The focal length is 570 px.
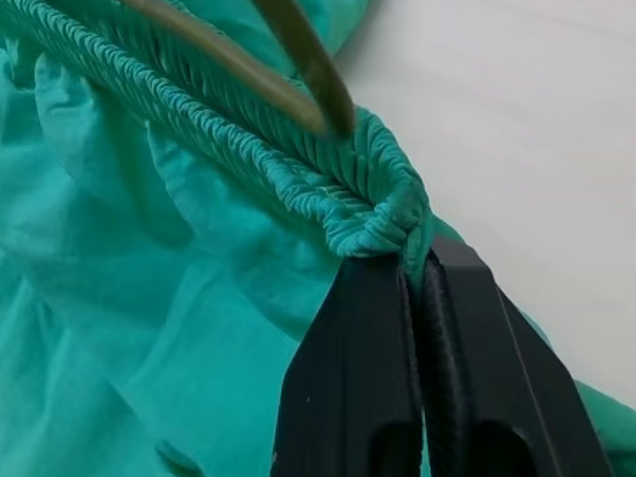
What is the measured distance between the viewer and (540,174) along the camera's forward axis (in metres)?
0.225

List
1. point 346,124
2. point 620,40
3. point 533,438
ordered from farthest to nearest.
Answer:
point 620,40 > point 346,124 > point 533,438

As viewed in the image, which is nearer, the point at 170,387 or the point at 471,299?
the point at 471,299

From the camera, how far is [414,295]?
7.8 cm

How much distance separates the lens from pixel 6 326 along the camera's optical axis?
0.210 metres

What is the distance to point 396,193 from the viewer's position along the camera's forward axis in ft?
0.270

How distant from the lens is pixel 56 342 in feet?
0.646

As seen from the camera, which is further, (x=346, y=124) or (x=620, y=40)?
(x=620, y=40)

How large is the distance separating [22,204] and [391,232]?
14.6 cm

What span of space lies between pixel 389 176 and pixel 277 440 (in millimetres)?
41

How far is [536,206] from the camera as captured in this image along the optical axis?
0.718 ft

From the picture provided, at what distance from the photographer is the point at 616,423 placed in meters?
0.145

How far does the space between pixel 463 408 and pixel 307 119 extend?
0.048 metres

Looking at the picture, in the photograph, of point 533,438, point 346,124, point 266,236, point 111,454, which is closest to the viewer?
point 533,438

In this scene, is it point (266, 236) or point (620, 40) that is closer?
point (266, 236)

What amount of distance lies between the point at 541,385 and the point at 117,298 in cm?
14.0

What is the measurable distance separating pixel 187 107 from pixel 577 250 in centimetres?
15.9

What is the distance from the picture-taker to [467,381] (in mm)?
63

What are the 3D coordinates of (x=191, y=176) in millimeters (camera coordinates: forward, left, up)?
(132, 29, 15)

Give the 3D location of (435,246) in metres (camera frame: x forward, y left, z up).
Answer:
(0.080, -0.017, -0.001)

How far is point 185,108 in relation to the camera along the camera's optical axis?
0.106 metres

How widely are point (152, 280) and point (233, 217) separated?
54 millimetres

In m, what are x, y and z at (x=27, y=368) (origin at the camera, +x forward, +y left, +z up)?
(0.199, 0.098, -0.044)
